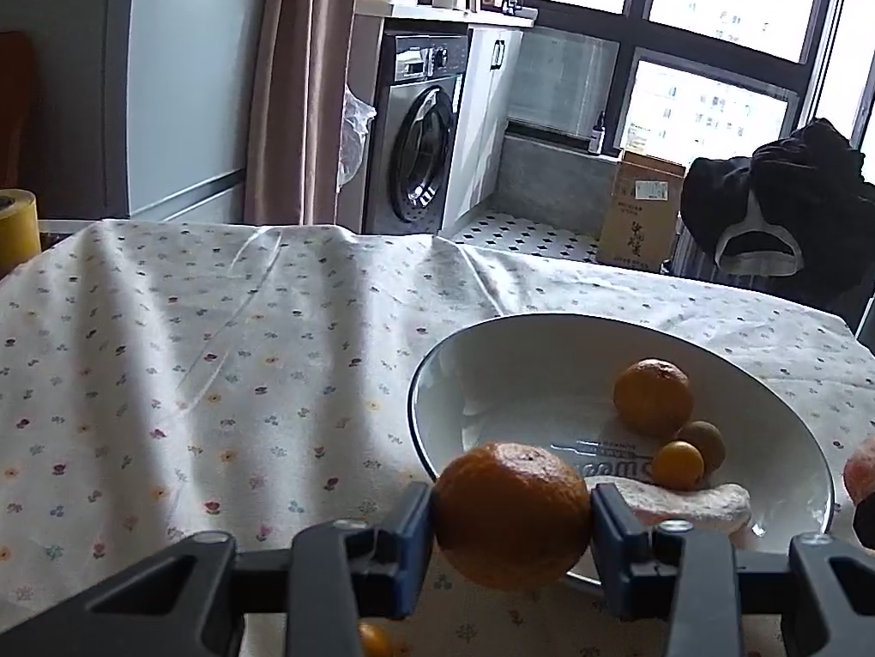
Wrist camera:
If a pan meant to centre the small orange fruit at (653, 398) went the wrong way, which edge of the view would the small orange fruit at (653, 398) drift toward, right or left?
right
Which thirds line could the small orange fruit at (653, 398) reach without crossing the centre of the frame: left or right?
right
